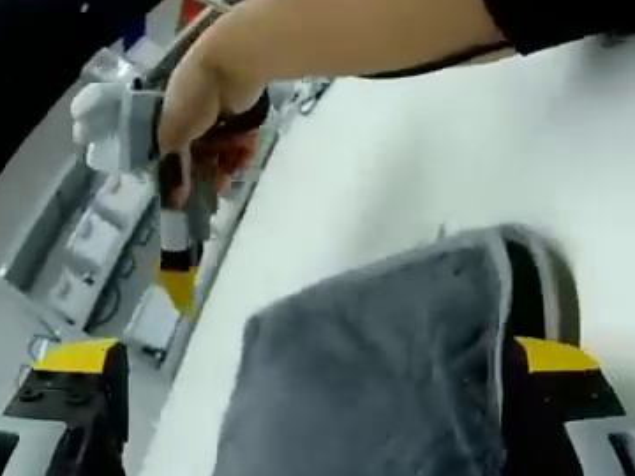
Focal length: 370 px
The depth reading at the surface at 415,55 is 17.5 centimeters.
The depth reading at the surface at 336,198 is 43.7 centimeters.
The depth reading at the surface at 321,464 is 19.5 centimeters.
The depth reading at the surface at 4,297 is 197.5 centimeters.
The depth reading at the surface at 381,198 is 32.1 centimeters.
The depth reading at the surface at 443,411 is 13.7 centimeters.
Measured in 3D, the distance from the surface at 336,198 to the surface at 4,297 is 278.2 centimeters.
